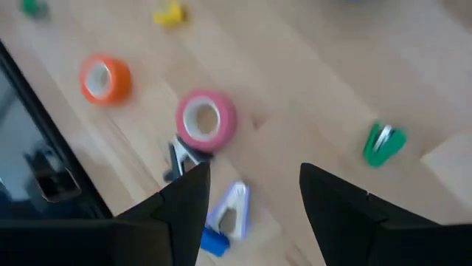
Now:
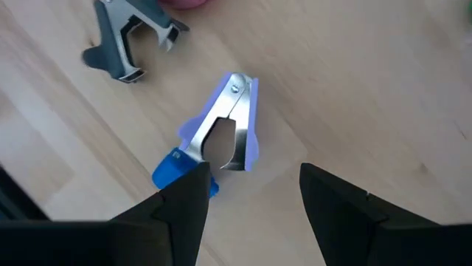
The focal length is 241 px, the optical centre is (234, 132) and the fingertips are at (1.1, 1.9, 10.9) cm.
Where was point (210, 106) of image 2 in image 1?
[223, 200]
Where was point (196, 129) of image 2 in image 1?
[216, 215]
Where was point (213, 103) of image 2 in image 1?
[224, 198]
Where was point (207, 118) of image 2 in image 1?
[222, 208]
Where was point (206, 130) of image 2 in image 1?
[222, 215]
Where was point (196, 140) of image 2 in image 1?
[216, 221]
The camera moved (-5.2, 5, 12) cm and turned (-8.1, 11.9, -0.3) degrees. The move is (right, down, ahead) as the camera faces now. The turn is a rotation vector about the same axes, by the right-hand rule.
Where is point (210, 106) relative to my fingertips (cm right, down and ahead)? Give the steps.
Same point in image 1: (223, 200)
Lens distortion: small
With the camera's turn undone = (223, 200) rotated by (8.1, -11.9, 0.3) degrees = (172, 166)
Shift in y = 166 - 106 = 60 px
Pixels from centre = 166 - 132 = 34 px
Depth = (focal length * move down - pixels from centre * move ahead) / shift = (241 * 5 - 34 * 12) / 60 = (1205 - 408) / 60 = 797 / 60 = 13.3 cm
Right of the camera = (x - centre x) * depth / focal length = (210 - 234) * 13.3 / 241 = -1.3 cm
Down from the camera = (y - centre y) * depth / focal length = (106 - 132) * 13.3 / 241 = -1.4 cm
Offset = (right, down, depth) - fingertips = (-1.3, -1.4, 13.3) - (1.1, 1.9, 10.9) = (-2.4, -3.3, 2.4) cm
Between the fingers? no
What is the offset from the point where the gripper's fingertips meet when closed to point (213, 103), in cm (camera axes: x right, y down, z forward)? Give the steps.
Same point in image 1: (224, 198)
Lens distortion: small
With the camera's turn undone = (224, 198) rotated by (8.1, -11.9, 0.3) degrees = (173, 164)
Shift in y = 164 - 103 = 61 px
Pixels from centre = 164 - 132 = 32 px
Depth = (focal length * move down - pixels from centre * move ahead) / shift = (241 * 5 - 32 * 12) / 61 = (1205 - 384) / 61 = 821 / 61 = 13.5 cm
Right of the camera = (x - centre x) * depth / focal length = (213 - 234) * 13.5 / 241 = -1.2 cm
Down from the camera = (y - centre y) * depth / focal length = (103 - 132) * 13.5 / 241 = -1.6 cm
Offset = (right, down, depth) - fingertips = (-1.2, -1.6, 13.5) - (1.1, 1.9, 10.9) = (-2.3, -3.5, 2.6) cm
Between the fingers? no
